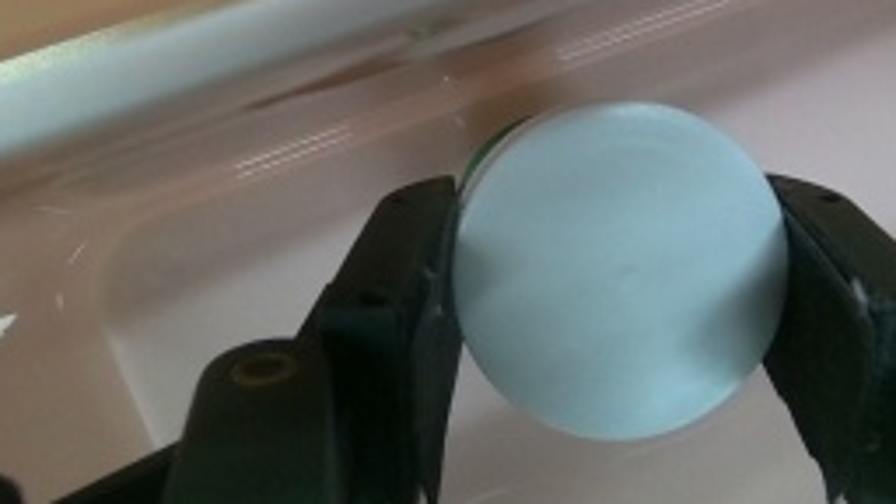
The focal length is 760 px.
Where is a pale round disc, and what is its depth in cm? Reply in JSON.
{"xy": [617, 271], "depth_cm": 8.9}
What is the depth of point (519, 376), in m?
0.090
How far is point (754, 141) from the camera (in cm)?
16.7
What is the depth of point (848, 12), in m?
0.167
